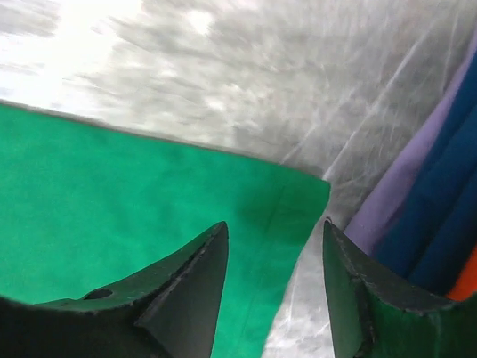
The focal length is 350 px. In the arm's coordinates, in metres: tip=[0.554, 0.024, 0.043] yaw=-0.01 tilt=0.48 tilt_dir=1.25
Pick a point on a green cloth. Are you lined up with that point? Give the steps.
Green cloth: at (94, 202)
Where the gripper would land: (269, 208)
Gap right in the image ≈ -0.077 m
Gap up in the image ≈ 0.010 m
Image right, in the arm's axes = (cos(yaw), sin(yaw)) = (cos(-0.01), sin(-0.01)) = (1.000, -0.010)
Image up, in the arm's axes = (-sin(yaw), cos(yaw)) = (0.010, 1.000)
Move = gap right · image right + gap up · image up = -0.077 · (1.000, -0.010) + 0.010 · (0.010, 1.000) = (-0.077, 0.011) m
New position = tip + move = (0.554, 0.024) + (-0.077, 0.011) = (0.477, 0.035) m
Distance to move = √((-0.077)² + 0.011²) = 0.078 m
Lined up (within 0.02 m)? 0.078 ≥ 0.02, so no
